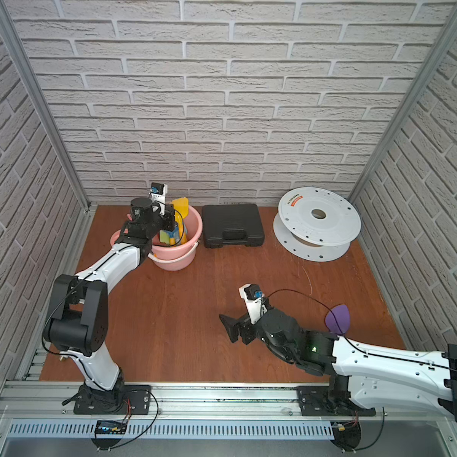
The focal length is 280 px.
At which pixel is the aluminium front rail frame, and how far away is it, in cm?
(309, 421), 72.8 cm
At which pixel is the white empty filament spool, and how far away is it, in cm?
(318, 224), 103.8 cm
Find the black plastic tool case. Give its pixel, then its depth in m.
(236, 223), 1.102 m
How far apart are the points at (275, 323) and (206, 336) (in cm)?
35.0
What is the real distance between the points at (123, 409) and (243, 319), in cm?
40.8
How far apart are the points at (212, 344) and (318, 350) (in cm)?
36.6
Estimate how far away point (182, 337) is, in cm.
87.1
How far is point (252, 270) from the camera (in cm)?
102.5
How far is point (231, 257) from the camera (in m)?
1.060
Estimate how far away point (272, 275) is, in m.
1.012
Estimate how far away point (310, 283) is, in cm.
98.7
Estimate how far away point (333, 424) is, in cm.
73.3
